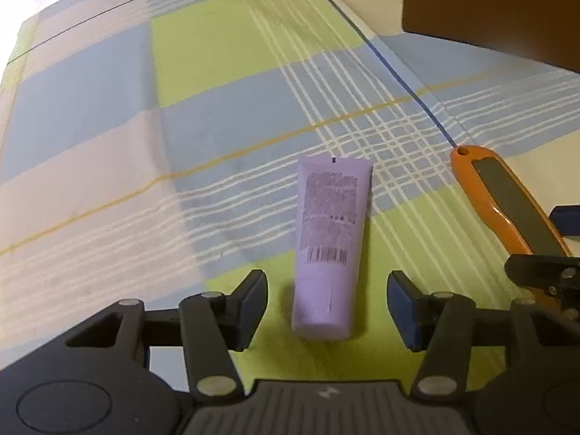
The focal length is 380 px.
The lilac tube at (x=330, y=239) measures 0.033 metres across.
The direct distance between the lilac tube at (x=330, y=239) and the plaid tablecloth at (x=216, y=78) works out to 0.173 metres.
